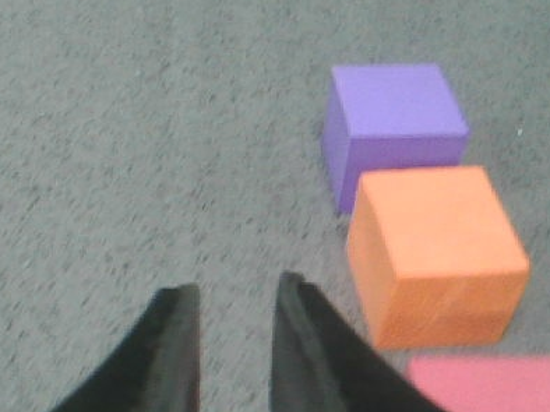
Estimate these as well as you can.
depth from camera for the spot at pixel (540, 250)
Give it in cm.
37.9 cm.

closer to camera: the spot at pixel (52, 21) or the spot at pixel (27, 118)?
The spot at pixel (27, 118).

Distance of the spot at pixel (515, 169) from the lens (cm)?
42.3 cm.

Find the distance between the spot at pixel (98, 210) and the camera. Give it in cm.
38.2 cm.

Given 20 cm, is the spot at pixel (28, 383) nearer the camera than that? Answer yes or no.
No.

